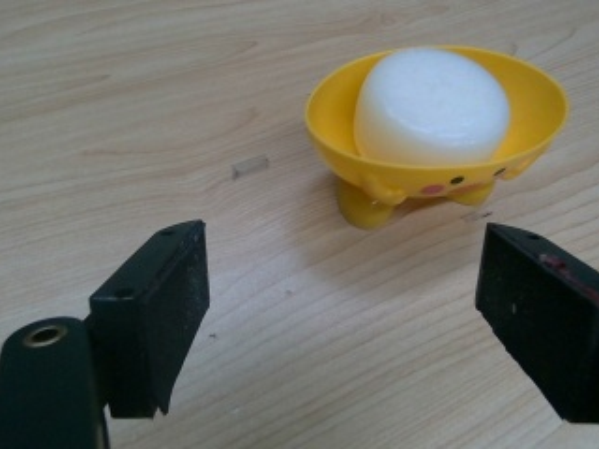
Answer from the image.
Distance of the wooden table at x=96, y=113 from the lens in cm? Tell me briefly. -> 23.3 centimetres, roughly.
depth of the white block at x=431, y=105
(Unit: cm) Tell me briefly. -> The depth is 16.6 centimetres.
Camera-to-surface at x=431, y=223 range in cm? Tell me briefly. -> Its depth is about 21.3 centimetres.
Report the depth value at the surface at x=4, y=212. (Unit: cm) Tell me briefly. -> The camera is 19.5 centimetres from the surface at x=4, y=212.
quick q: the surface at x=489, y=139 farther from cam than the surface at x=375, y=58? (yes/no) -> no
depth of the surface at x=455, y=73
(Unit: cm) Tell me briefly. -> Around 17.6 centimetres.
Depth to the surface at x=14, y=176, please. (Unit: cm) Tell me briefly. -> It's about 20.7 centimetres away.
